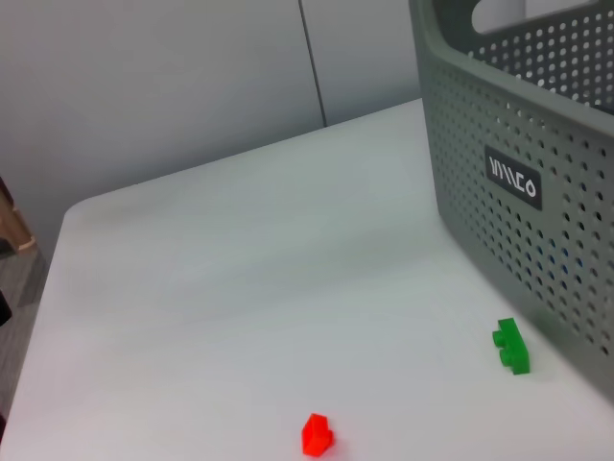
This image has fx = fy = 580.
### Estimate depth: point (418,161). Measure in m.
0.575 m

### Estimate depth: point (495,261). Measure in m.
0.369 m

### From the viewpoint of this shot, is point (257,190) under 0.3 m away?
no

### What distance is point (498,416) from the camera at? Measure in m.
0.311 m

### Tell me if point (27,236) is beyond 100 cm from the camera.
yes

